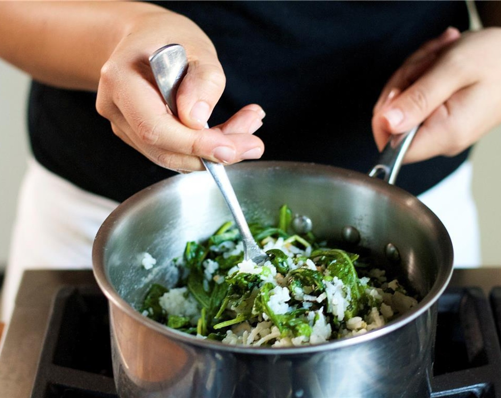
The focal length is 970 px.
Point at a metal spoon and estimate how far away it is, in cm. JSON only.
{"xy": [169, 86], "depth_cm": 51.9}
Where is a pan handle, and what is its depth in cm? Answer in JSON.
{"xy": [393, 156], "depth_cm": 63.1}
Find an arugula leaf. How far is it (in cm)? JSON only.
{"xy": [344, 274], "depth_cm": 53.7}
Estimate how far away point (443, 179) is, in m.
0.798
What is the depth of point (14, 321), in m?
0.643
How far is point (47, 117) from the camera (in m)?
0.795
